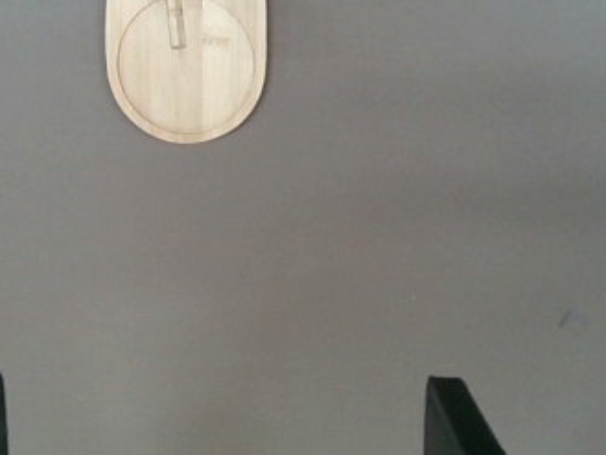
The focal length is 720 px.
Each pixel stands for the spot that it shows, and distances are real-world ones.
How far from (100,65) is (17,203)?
0.497ft

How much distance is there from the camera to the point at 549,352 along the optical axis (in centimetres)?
71.2

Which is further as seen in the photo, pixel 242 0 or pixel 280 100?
pixel 280 100

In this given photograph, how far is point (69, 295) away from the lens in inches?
26.53

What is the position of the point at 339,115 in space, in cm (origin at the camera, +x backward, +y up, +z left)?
(-62.9, 10.0, -3.2)

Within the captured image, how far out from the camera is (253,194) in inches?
25.55

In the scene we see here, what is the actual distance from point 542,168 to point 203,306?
33.6cm

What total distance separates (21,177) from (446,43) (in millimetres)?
399

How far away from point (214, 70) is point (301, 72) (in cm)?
7.6

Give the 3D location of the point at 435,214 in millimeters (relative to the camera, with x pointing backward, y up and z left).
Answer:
(-663, 14, -120)

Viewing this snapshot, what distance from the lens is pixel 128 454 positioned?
73.0cm

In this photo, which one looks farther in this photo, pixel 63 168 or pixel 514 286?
pixel 514 286

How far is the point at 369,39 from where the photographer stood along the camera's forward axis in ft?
2.000

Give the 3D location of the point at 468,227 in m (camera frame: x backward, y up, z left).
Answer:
(-0.668, 0.002, -0.151)

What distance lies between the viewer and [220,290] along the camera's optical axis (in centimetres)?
67.8

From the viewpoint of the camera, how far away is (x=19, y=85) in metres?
0.608

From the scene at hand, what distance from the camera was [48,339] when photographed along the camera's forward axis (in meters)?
0.688

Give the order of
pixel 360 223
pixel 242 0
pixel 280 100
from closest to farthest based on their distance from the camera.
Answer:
pixel 242 0
pixel 280 100
pixel 360 223

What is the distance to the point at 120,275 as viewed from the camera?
669mm

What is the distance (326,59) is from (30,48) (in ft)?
0.853

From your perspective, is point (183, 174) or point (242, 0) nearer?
point (242, 0)

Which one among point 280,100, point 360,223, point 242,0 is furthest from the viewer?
point 360,223

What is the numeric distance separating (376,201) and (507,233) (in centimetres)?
12.5
